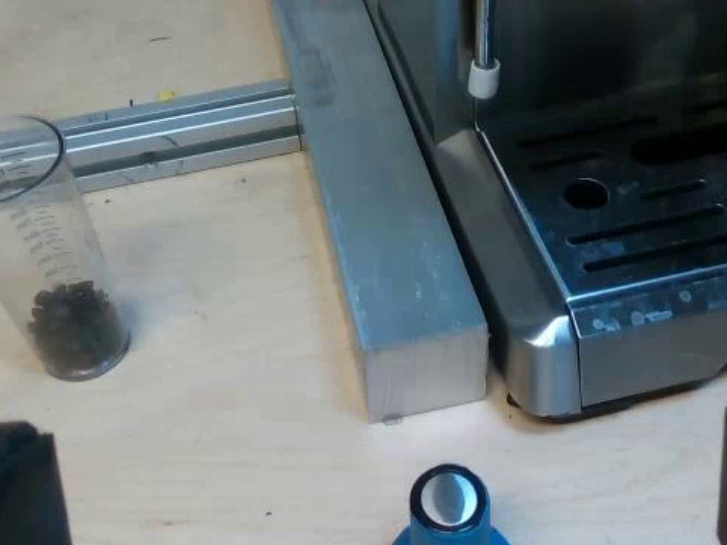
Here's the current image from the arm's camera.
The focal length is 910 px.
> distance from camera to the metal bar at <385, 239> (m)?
0.386 m
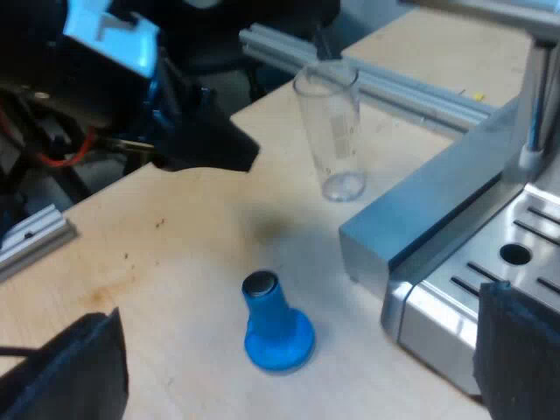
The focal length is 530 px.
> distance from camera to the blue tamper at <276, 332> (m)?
0.362 m
